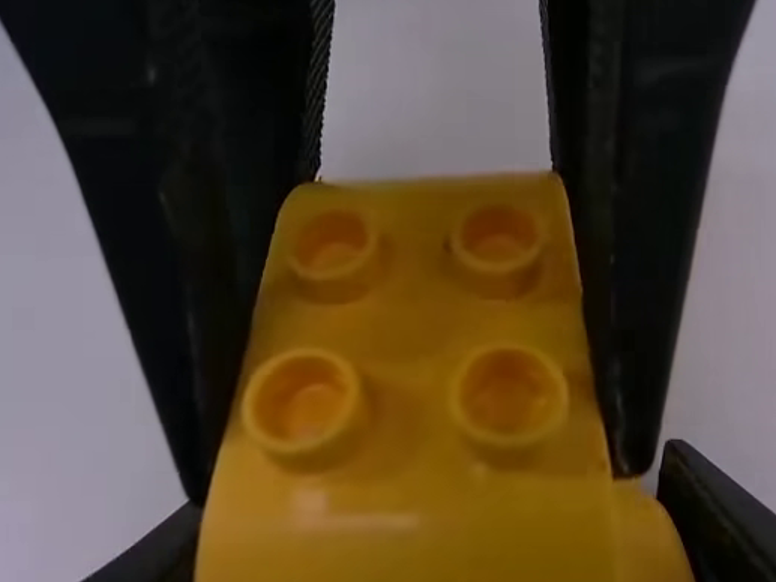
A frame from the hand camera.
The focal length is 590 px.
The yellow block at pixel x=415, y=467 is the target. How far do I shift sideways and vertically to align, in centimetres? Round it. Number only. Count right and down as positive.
0, -4
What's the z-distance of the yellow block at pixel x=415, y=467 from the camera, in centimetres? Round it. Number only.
5
